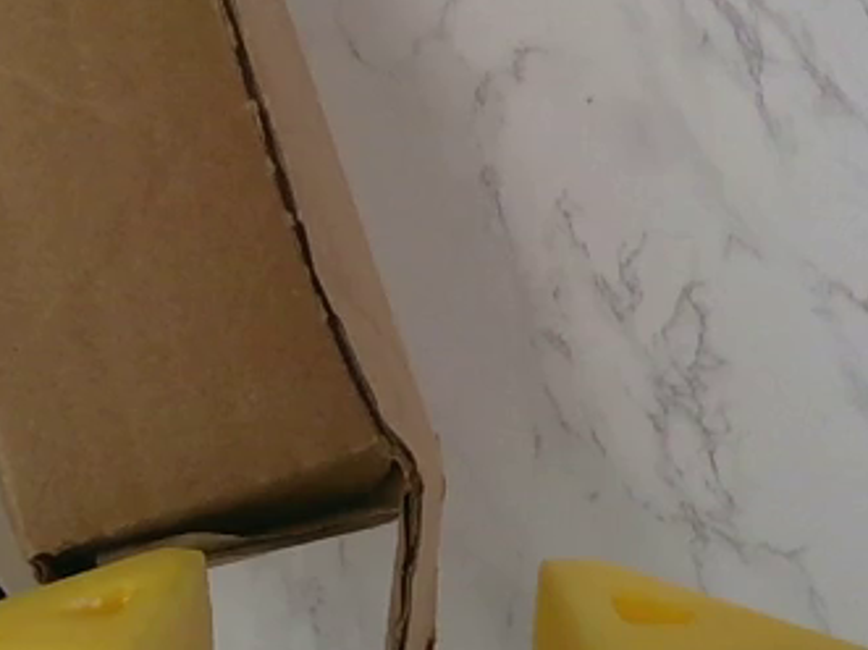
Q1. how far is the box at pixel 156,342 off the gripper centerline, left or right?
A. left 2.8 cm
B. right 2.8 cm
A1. A.

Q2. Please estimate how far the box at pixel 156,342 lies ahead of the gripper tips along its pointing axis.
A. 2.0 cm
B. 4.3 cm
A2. B.

